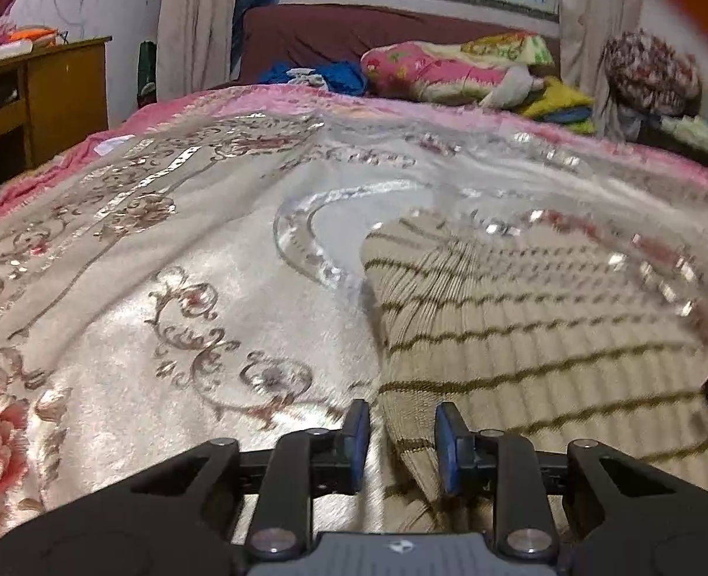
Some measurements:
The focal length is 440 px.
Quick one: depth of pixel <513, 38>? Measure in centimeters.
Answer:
~164.3 centimeters.
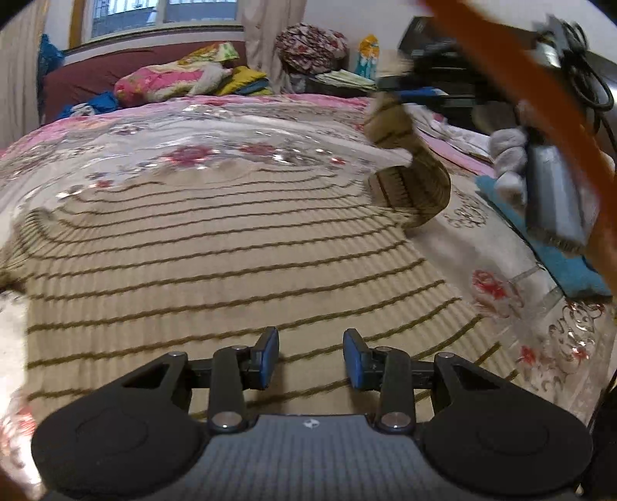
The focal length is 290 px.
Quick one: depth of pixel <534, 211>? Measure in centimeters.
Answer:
~13.7 centimeters.
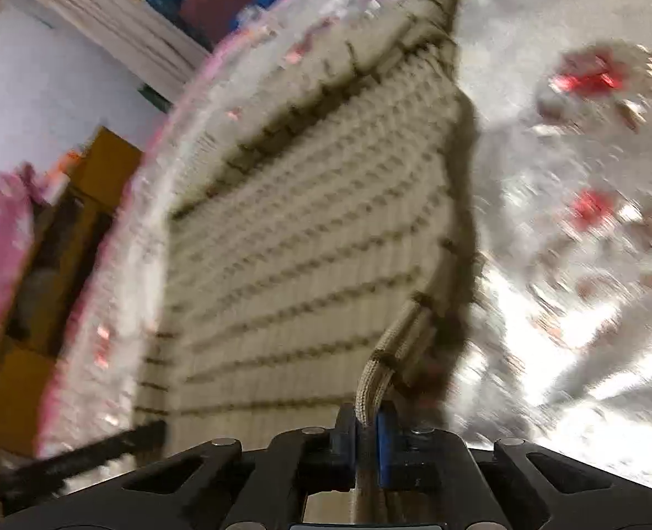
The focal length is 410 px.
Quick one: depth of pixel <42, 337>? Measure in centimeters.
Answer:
~118.4 centimeters.
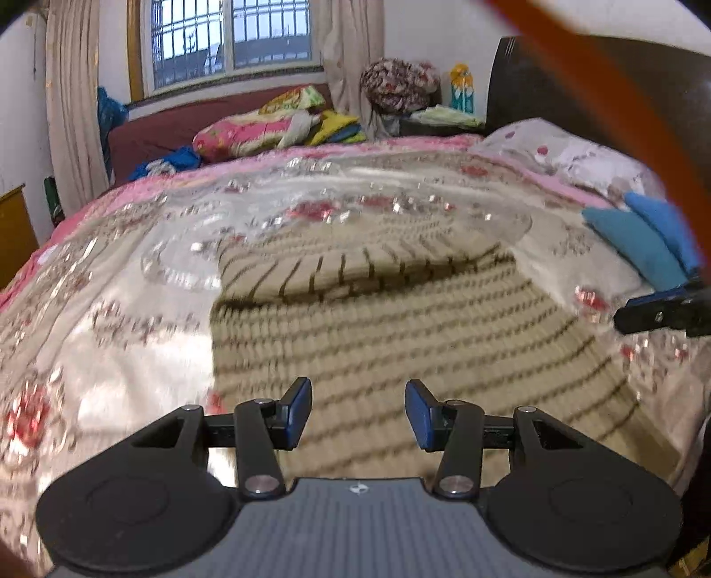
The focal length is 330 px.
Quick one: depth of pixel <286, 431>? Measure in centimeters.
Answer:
~9.8 centimeters.
